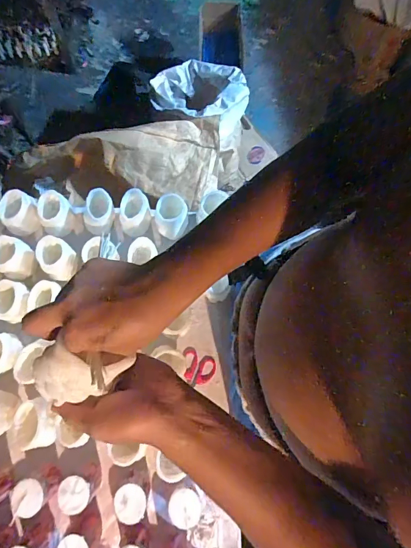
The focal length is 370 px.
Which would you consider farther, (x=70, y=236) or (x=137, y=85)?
(x=137, y=85)

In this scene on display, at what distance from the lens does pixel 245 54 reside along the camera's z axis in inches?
68.15

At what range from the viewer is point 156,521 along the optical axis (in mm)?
695

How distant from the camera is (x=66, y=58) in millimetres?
1615

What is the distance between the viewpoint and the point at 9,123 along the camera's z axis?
1.156 meters

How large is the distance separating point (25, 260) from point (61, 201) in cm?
13.9

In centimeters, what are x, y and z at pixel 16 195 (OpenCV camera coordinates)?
(-39.1, -16.5, 71.0)

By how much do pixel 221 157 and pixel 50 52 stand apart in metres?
1.128

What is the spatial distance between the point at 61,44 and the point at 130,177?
3.903ft

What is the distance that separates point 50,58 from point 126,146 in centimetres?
113.0

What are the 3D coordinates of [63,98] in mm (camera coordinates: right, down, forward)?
(-619, -770, 1450)

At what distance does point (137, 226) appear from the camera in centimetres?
74.3

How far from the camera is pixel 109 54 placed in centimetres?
173.3

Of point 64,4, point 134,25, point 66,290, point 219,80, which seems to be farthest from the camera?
point 134,25

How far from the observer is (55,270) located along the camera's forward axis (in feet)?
2.297

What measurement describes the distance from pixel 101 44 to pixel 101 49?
2.8 cm

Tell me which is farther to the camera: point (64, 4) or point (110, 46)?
point (110, 46)

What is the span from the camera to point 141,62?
6.110 feet

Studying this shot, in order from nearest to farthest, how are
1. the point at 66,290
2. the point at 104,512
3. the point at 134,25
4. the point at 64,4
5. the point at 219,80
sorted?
the point at 66,290 → the point at 104,512 → the point at 219,80 → the point at 64,4 → the point at 134,25

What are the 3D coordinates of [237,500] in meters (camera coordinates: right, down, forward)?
(0.024, 0.188, 0.357)

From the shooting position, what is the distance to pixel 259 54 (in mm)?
1783

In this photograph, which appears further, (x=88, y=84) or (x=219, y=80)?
(x=88, y=84)

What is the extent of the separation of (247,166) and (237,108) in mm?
218
